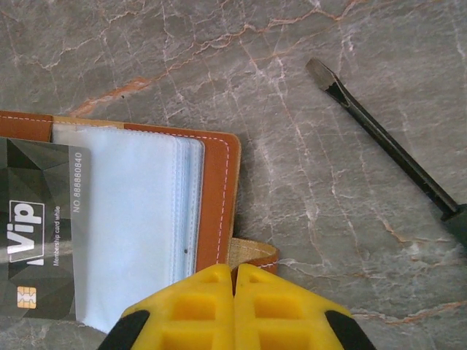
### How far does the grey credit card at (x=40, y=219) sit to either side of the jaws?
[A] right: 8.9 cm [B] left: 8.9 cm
B

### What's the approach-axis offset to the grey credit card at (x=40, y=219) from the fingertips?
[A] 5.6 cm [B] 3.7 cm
B

